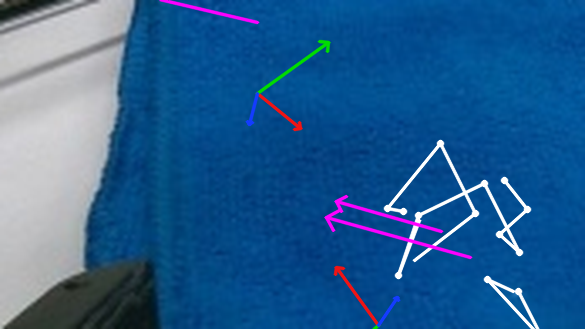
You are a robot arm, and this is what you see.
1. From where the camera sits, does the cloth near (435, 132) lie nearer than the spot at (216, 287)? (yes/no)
no
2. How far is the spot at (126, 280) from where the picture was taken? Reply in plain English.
That's 8.9cm.
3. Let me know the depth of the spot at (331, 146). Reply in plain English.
It's about 17.0cm away.
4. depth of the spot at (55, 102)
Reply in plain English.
20.0cm.
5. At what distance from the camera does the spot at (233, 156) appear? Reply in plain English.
The depth is 16.8cm.
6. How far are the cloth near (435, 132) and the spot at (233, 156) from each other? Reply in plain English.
4.8cm
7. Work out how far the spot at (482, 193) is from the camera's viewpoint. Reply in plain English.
That's 16.1cm.
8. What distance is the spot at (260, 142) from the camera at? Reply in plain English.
Maybe 17.1cm.
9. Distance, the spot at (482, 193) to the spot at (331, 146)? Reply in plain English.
Best guess: 3.6cm.
